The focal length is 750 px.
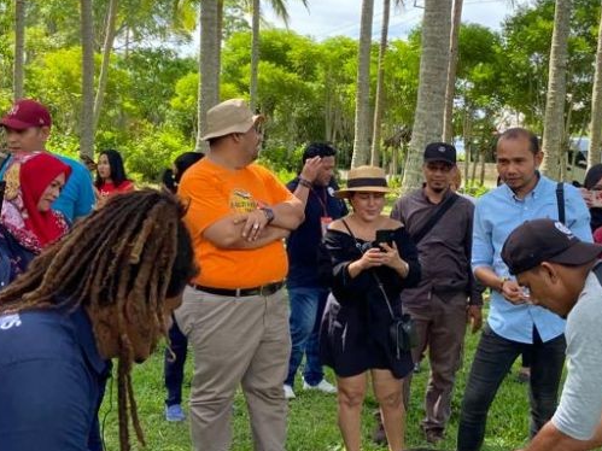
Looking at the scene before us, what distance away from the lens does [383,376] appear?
434 cm

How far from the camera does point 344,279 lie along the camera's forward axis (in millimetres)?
4238

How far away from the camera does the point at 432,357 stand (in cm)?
494

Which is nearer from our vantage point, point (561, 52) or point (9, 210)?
point (9, 210)

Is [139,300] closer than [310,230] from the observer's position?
Yes

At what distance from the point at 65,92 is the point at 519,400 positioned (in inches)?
1186

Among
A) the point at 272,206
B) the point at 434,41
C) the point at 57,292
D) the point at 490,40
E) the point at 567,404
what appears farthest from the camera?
the point at 490,40

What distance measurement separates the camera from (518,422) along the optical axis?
541 cm

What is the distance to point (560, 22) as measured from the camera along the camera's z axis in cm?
1190

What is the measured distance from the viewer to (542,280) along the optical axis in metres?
2.37

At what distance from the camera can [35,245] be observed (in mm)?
4156

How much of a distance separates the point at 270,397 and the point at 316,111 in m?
38.2

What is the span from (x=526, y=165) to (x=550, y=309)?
72.0 inches

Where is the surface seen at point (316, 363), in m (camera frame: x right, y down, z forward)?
(0.14, 1.17, 6.45)

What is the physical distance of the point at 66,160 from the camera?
4.77 m

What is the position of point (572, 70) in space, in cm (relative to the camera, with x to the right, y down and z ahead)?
(1031, -588, 2759)

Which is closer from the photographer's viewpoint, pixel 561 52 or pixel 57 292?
pixel 57 292

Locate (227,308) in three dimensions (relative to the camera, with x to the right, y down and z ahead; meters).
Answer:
(-0.39, 0.44, 4.08)

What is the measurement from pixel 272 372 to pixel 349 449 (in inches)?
25.8

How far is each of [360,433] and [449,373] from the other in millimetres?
772

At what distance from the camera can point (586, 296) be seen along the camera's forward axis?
2235 mm

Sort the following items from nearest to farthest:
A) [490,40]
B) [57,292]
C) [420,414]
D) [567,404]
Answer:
1. [57,292]
2. [567,404]
3. [420,414]
4. [490,40]

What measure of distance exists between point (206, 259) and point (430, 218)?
5.33ft
